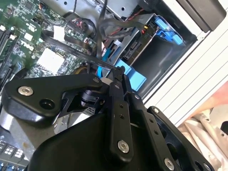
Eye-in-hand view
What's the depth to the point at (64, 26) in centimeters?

Estimated at 28.9 cm.

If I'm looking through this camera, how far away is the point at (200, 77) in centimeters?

41.4 cm or so.

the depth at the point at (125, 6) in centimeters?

Approximately 21.8 cm.

